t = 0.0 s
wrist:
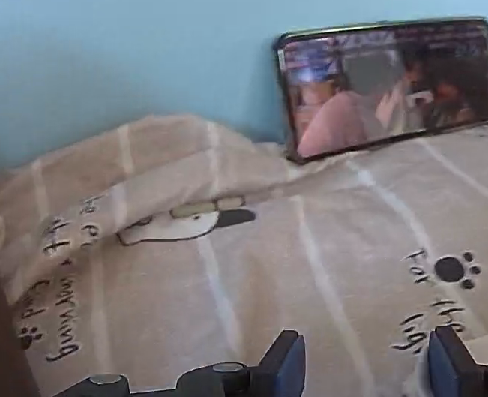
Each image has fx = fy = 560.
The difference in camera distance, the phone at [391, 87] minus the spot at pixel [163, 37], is 48 millimetres.
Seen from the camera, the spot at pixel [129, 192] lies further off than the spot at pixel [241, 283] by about 31 millimetres.
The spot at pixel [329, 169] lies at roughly 290 millimetres from the camera.
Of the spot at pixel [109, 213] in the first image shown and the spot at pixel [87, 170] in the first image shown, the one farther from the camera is the spot at pixel [87, 170] in the first image shown.
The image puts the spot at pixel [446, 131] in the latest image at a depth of 340 millimetres.
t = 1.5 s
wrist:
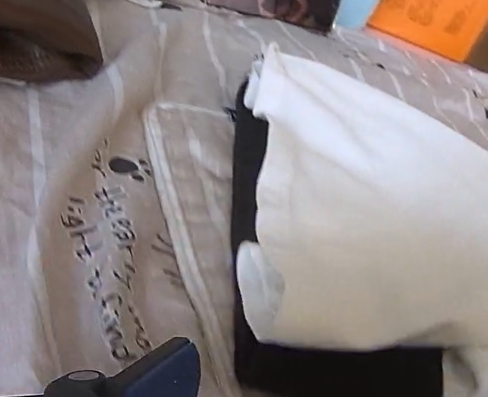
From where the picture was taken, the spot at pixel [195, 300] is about 202 millimetres away.
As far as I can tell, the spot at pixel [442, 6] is 682 millimetres from the camera.
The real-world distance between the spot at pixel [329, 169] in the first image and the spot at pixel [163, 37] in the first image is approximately 110 millimetres.
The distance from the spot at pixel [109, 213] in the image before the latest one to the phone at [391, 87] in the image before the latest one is 185 millimetres.
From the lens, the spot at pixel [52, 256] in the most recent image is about 187 millimetres away.
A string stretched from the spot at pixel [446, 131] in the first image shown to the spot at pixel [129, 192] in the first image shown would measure 209 millimetres.
